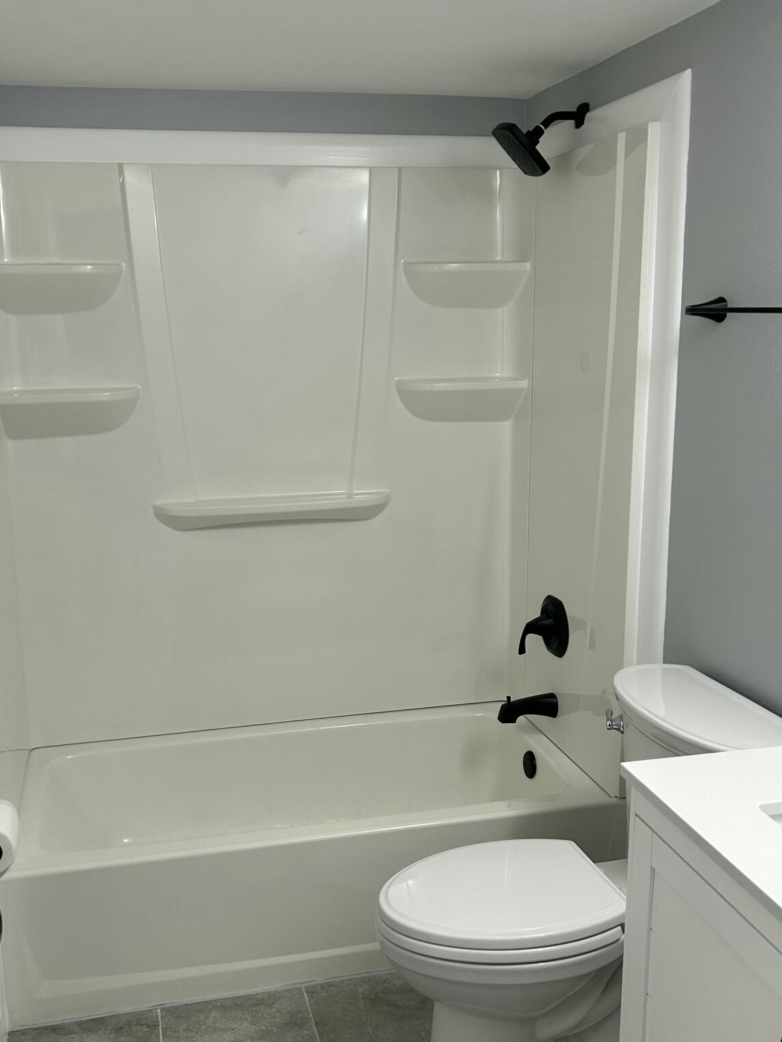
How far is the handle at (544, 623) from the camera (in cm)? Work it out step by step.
Edges: (552, 595), (552, 655)
Actual size ≈ 16.4 cm
Apparent size = 655 - 595 = 60 px
Focal length ≈ 1020 px
Distance = focal length × actual size / apparent size = 1020 × 16.4 / 60 = 278.8 cm
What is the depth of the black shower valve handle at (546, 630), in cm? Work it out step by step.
Edges: (552, 595), (552, 655)
Actual size ≈ 16.5 cm
Apparent size = 655 - 595 = 60 px
Distance = focal length × actual size / apparent size = 1020 × 16.5 / 60 = 280.5 cm
